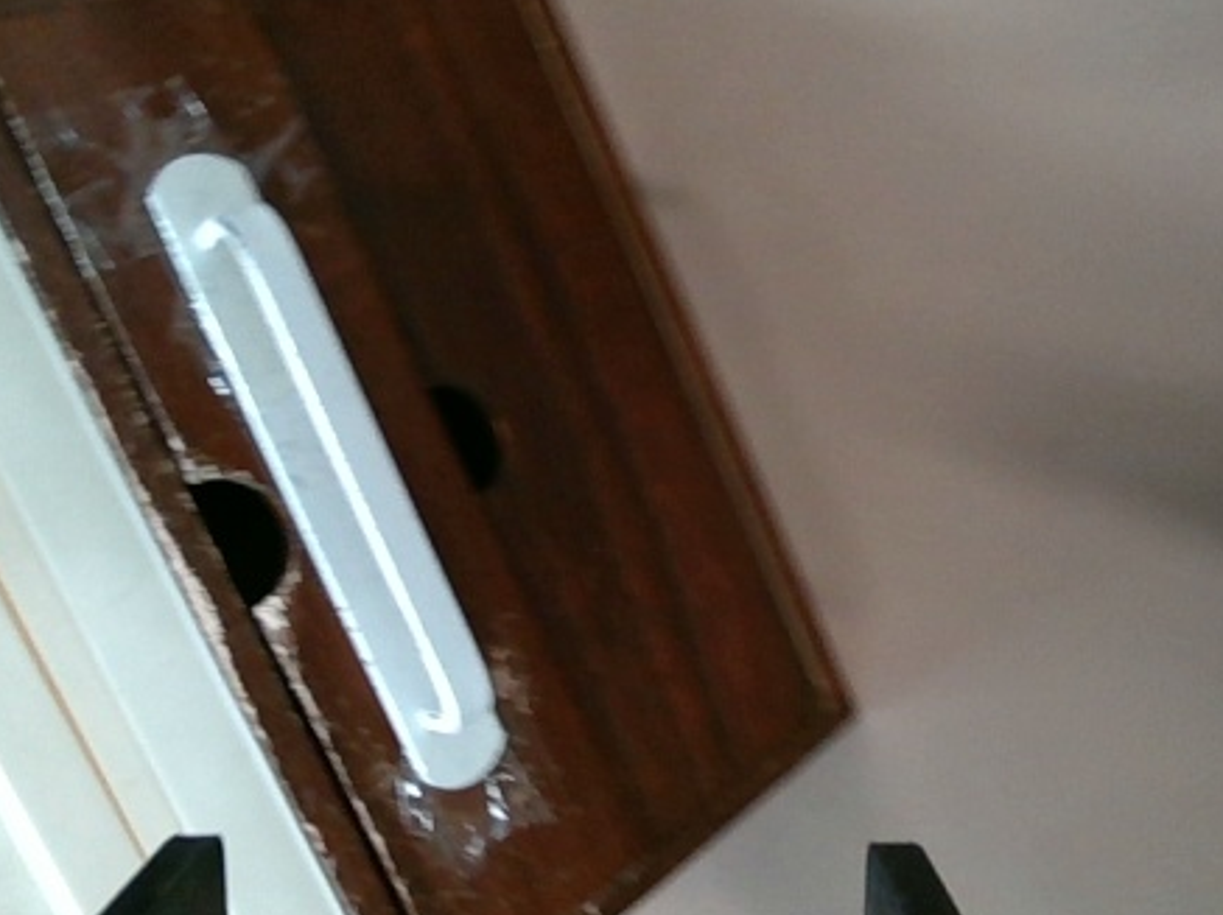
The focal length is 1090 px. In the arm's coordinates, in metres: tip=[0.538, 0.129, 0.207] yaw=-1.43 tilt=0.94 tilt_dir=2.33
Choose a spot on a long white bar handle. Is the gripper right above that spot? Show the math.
Long white bar handle: pixel (253, 292)
Where the gripper would land: (1218, 283)
Error right in the image ≈ -0.206 m
Error up in the image ≈ -0.017 m
Image right, in the arm's axes = (cos(yaw), sin(yaw)) = (cos(-1.43), sin(-1.43)) = (0.140, -0.990)
Image up, in the arm's axes = (-sin(yaw), cos(yaw)) = (0.990, 0.140)
Move = error right × image right + error up × image up = -0.206 × (0.140, -0.990) + (-0.017) × (0.990, 0.140) = (-0.046, 0.202) m
Goal = tip + move = (0.538, 0.129) + (-0.046, 0.202) = (0.492, 0.331) m
Length of the move = √((-0.046)² + 0.202²) = 0.207 m
Lined up (within 0.02 m)? 0.207 ≥ 0.02, so no
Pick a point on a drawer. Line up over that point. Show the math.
Drawer: pixel (382, 74)
Where the gripper would land: (1218, 283)
Error right in the image ≈ -0.255 m
Error up in the image ≈ 0.018 m
Image right, in the arm's axes = (cos(yaw), sin(yaw)) = (cos(-1.43), sin(-1.43)) = (0.140, -0.990)
Image up, in the arm's axes = (-sin(yaw), cos(yaw)) = (0.990, 0.140)
Move = error right × image right + error up × image up = -0.255 × (0.140, -0.990) + 0.018 × (0.990, 0.140) = (-0.018, 0.255) m
Goal = tip + move = (0.538, 0.129) + (-0.018, 0.255) = (0.520, 0.384) m
Length of the move = √((-0.018)² + 0.255²) = 0.256 m
Lined up before the move (within 0.02 m)? 0.256 ≥ 0.02, so no
